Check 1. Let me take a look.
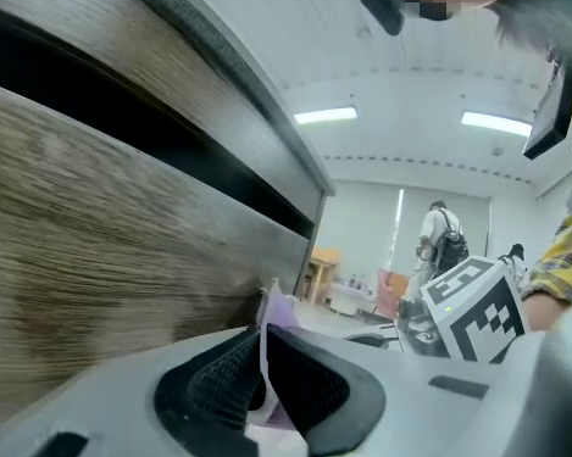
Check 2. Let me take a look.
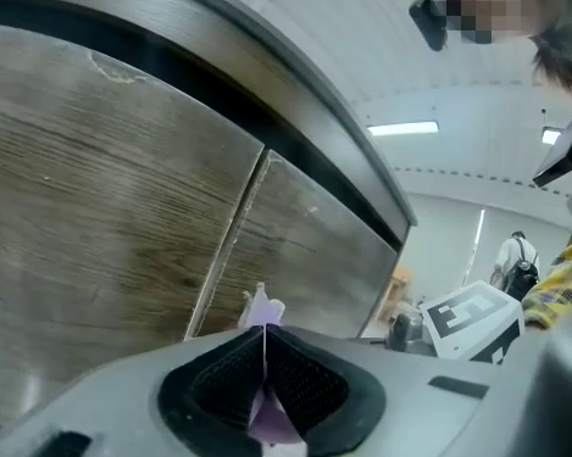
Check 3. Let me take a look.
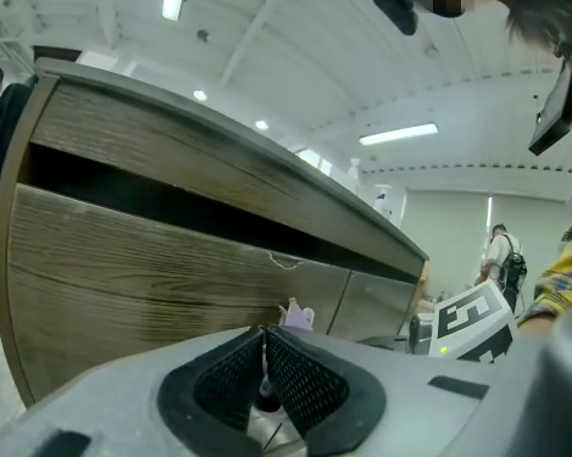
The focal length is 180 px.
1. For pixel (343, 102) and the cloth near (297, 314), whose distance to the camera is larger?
pixel (343, 102)
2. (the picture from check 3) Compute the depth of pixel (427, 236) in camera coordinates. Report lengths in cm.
327.1
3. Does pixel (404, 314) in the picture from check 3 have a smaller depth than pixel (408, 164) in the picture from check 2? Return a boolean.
True
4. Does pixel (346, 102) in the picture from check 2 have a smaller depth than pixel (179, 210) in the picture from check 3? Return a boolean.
False
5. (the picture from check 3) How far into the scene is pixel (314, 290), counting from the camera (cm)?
22.5
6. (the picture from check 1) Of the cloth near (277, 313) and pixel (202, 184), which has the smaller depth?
pixel (202, 184)
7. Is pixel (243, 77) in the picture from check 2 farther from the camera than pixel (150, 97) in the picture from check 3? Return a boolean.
True
